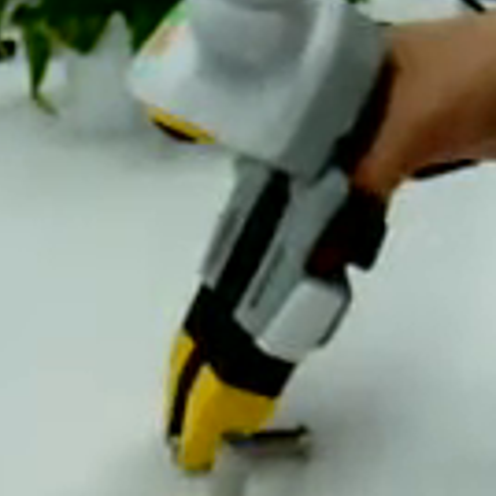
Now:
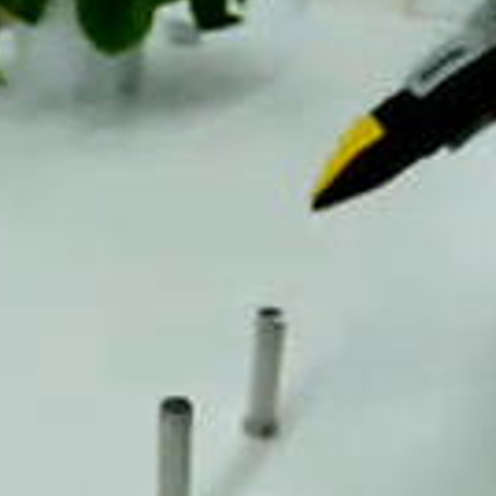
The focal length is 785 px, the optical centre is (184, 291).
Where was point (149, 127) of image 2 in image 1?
[200, 165]
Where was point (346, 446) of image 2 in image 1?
[394, 492]
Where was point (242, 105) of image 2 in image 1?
hidden
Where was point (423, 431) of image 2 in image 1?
[472, 482]
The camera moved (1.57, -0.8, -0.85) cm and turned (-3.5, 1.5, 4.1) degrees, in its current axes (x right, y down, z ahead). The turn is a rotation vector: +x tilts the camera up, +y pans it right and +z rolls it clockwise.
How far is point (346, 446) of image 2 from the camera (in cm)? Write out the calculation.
In image 1: (394, 492)
Lens distortion: too large to triangulate
Depth ≈ 33.0 cm
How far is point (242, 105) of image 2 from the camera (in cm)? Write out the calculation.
In image 1: hidden, so can't triangulate
Depth ≈ 78.5 cm
